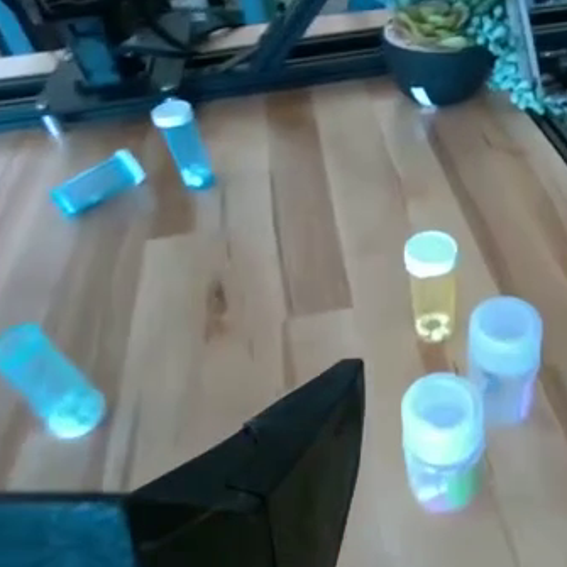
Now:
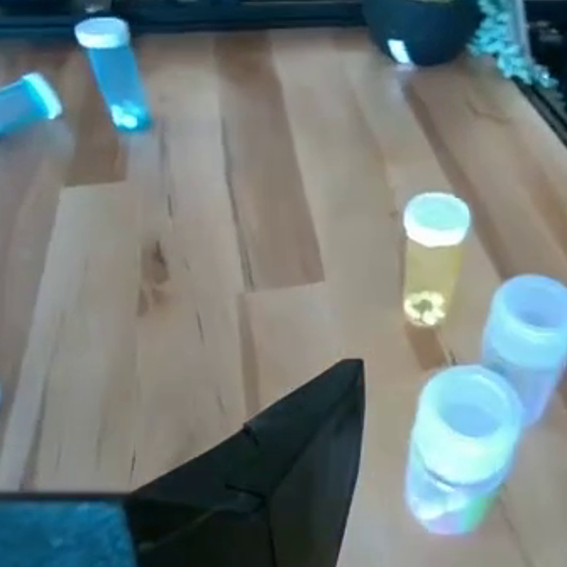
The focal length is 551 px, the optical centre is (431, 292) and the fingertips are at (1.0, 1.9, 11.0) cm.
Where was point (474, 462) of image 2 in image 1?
[448, 449]
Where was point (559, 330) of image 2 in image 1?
[524, 344]
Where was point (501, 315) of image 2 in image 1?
[477, 332]
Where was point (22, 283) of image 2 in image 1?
[120, 320]
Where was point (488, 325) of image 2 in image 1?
[470, 341]
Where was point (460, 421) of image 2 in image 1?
[435, 417]
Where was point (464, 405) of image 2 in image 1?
[439, 404]
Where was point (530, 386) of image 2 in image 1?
[509, 389]
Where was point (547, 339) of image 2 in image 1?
[515, 351]
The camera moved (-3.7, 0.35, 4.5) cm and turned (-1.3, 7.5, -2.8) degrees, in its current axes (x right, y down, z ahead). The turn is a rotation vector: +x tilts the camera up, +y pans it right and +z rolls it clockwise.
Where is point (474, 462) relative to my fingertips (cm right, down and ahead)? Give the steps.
Match in image 1: (448, 449)
Lens distortion: small
With the camera's turn undone = (448, 449) rotated by (1.3, -7.5, 2.8) degrees = (368, 435)
Shift in x = 368 − 474 = -106 px
Pixels from centre = 368 − 431 = -63 px
Depth = (focal length × move right − pixels from centre × move ahead) ÷ shift = (551 × (-3.7) − (-63) × 4.5) ÷ (-106) = (-2038.7 − (-283.5)) ÷ (-106) = -1755.2 ÷ (-106) = 16.6 cm
Right of the camera = (x − centre x) × depth ÷ focal length = (474 − 431) × 16.6 ÷ 551 = 1.3 cm
Down from the camera = (y − centre y) × depth ÷ focal length = (462 − 292) × 16.6 ÷ 551 = 5.1 cm
From the fingertips = (right, down, depth) − fingertips = (1.3, 5.1, 16.6) − (1.0, 1.9, 11.0) = (0.3, 3.2, 5.6) cm
Would the fingertips close on that exact spot? no
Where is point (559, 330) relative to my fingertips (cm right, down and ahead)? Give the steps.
Match in image 1: (524, 344)
Lens distortion: small
With the camera's turn undone = (524, 344) rotated by (1.3, -7.5, 2.8) degrees = (449, 333)
Shift in x = 449 − 559 = -110 px
Pixels from centre = 449 − 431 = 18 px
Depth = (focal length × move right − pixels from centre × move ahead) ÷ shift = (551 × (-3.7) − 18 × 4.5) ÷ (-110) = (-2038.7 − 81) ÷ (-110) = -2119.7 ÷ (-110) = 19.3 cm
Right of the camera = (x − centre x) × depth ÷ focal length = (559 − 431) × 19.3 ÷ 551 = 4.5 cm
Down from the camera = (y − centre y) × depth ÷ focal length = (330 − 292) × 19.3 ÷ 551 = 1.3 cm
From the fingertips = (right, down, depth) − fingertips = (4.5, 1.3, 19.3) − (1.0, 1.9, 11.0) = (3.5, -0.6, 8.3) cm
Would the fingertips close on that exact spot? no
